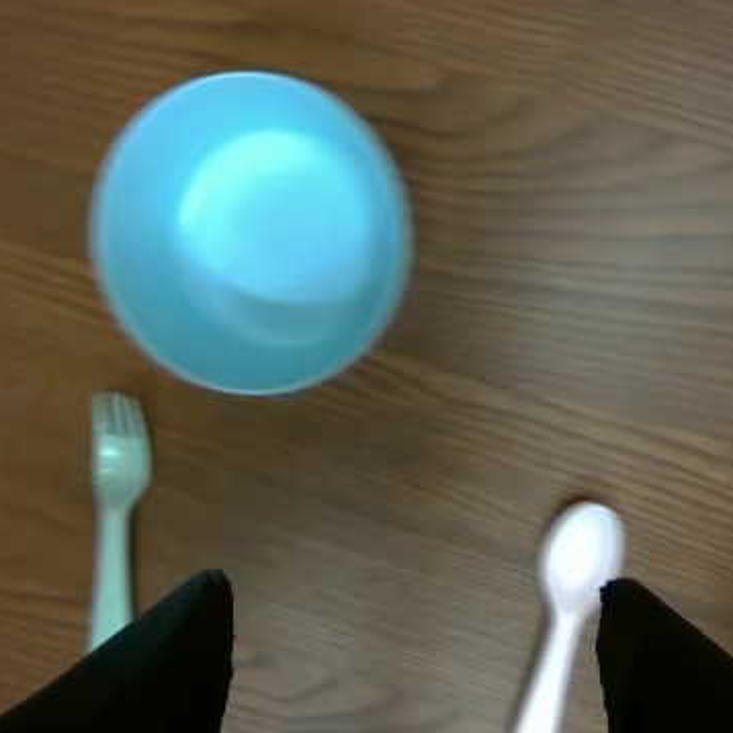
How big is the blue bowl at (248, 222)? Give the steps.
True span ≈ 12.7 cm
Edges: (250, 72), (250, 394)
Span in pixels = 394 − 72 = 322 px
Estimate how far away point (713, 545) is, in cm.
30.3
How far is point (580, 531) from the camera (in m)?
0.30
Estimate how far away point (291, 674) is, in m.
0.33
